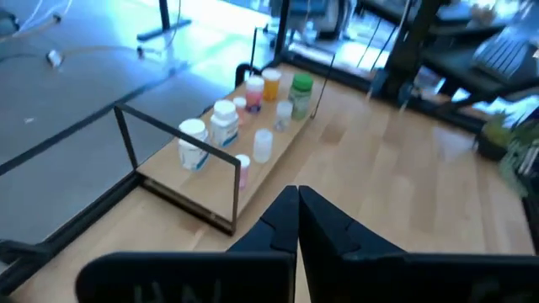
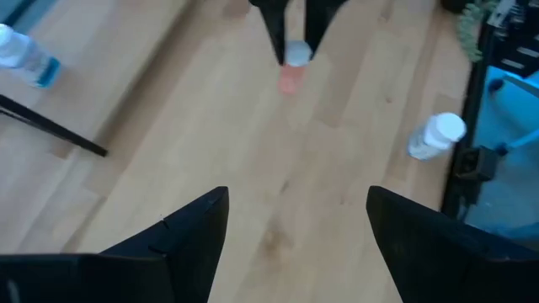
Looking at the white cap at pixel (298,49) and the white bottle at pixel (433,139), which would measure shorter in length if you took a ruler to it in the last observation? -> The white cap.
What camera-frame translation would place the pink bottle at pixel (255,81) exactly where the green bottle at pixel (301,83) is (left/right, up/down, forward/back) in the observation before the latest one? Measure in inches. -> Right by 3.9 inches, down by 0.2 inches, back by 0.1 inches.
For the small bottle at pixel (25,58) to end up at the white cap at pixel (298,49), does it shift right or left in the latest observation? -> Right.
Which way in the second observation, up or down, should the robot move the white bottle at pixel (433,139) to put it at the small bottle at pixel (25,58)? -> Up.
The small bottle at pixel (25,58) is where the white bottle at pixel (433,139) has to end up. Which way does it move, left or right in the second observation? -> Left.
